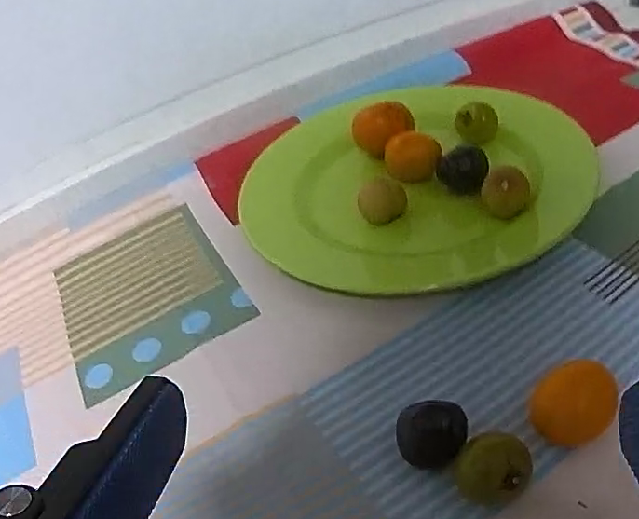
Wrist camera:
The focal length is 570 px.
Point [560, 384] has a depth from the camera of 19.2 cm.
Point [532, 365] and point [223, 264] sit about 18.7 cm from each other.
The distance separating point [248, 355] and point [147, 136] is roughly 20.6 cm.
Taking depth into account, point [560, 384] and point [484, 81] are 31.3 cm apart.
Looking at point [147, 136] and point [248, 355], the one further back is point [147, 136].
Comparing point [532, 365] with point [223, 264], the object at greater depth is point [223, 264].
The distance from the camera to point [126, 346] is 30.3 cm.
The distance between the lens and point [484, 81] is 43.6 cm.
